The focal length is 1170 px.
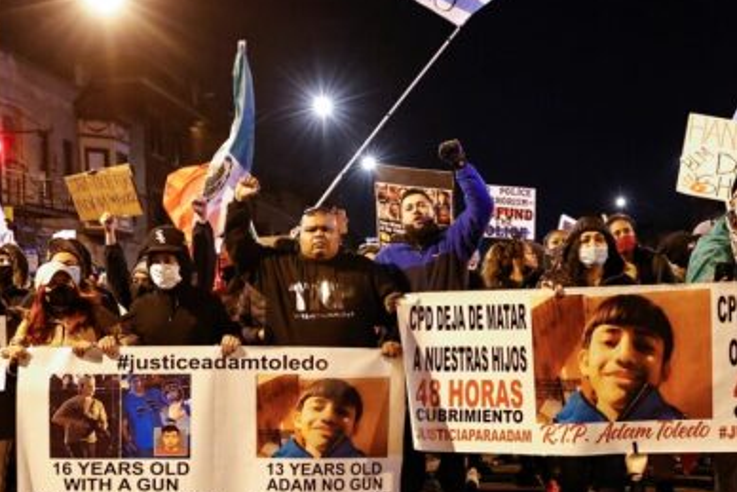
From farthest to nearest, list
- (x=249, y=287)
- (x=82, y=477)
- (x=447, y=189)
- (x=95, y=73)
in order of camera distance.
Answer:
(x=95, y=73), (x=447, y=189), (x=249, y=287), (x=82, y=477)

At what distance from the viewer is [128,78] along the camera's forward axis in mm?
44581

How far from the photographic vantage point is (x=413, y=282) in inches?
333

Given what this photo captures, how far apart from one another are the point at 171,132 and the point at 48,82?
1310 centimetres

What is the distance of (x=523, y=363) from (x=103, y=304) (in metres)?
2.78

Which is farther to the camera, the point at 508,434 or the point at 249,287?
the point at 249,287

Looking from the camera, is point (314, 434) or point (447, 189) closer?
point (314, 434)

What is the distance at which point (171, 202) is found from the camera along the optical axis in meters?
12.7

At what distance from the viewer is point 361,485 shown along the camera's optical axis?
7.27 metres

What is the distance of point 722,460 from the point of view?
7.15 meters

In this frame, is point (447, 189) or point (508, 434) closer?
point (508, 434)

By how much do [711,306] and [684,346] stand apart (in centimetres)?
29

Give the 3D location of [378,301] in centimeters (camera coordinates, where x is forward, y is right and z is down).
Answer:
(760, 7, 36)

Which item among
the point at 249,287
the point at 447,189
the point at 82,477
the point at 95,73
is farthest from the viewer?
the point at 95,73

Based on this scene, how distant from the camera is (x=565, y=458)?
24.5 feet

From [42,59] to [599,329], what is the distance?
35821mm

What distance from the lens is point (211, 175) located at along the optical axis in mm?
10851

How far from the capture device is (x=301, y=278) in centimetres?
750

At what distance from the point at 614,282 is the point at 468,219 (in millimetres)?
1159

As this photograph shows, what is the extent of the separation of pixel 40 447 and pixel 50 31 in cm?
3678

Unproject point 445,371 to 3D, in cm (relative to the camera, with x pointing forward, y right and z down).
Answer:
(750, 49, 81)

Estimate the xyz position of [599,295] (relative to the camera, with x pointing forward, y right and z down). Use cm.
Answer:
(732, 143, 31)

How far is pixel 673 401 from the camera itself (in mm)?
7171
